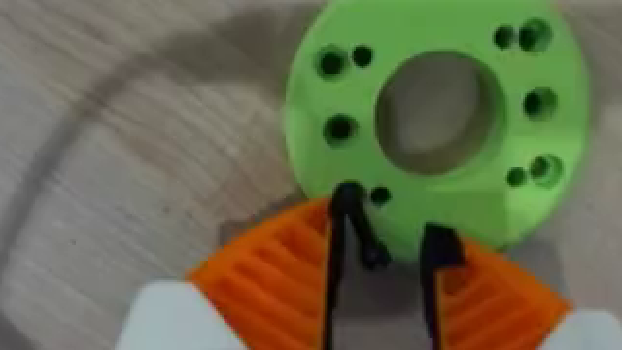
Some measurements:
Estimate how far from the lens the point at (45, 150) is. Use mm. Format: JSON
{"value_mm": 220}
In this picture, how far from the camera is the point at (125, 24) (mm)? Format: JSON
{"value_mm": 214}
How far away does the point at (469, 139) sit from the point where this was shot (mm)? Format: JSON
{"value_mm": 214}
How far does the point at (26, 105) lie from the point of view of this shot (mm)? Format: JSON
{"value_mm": 218}
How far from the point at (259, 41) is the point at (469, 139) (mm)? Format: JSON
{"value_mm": 69}
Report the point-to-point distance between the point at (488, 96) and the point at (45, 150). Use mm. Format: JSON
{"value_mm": 133}
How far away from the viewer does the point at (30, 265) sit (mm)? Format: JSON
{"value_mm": 225}
